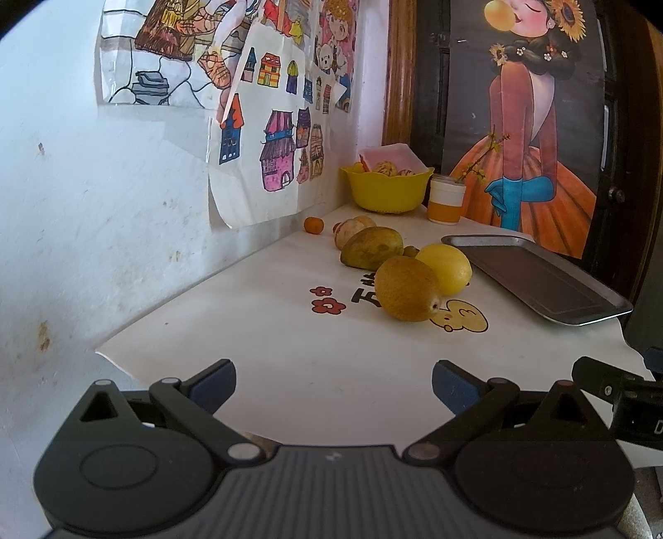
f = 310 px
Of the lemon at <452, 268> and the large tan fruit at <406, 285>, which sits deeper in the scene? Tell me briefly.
Probably the lemon.
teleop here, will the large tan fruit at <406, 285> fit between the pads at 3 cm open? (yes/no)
no
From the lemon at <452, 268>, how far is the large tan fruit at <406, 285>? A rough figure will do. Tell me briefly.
Around 8 cm.
